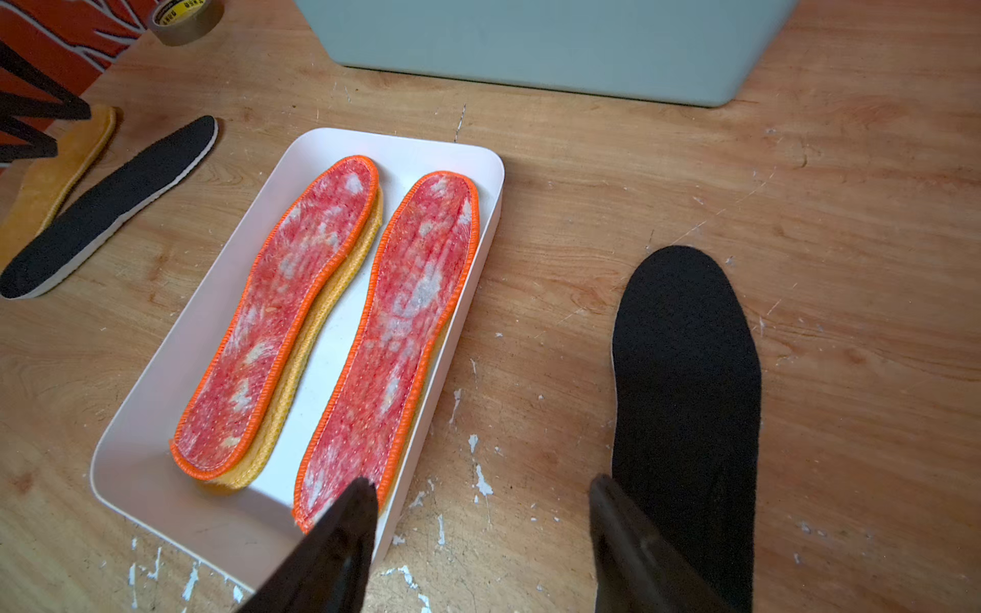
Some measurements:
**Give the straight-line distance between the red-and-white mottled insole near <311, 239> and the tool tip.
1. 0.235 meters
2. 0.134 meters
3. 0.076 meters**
1

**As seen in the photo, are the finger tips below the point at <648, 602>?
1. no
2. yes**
1

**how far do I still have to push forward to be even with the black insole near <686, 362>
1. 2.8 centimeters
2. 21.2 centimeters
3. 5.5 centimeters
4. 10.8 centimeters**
4

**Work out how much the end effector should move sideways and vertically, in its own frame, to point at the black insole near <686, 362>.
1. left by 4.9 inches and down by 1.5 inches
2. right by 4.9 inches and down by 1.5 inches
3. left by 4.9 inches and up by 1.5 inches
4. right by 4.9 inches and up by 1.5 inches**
2

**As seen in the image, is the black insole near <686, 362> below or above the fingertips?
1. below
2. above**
2

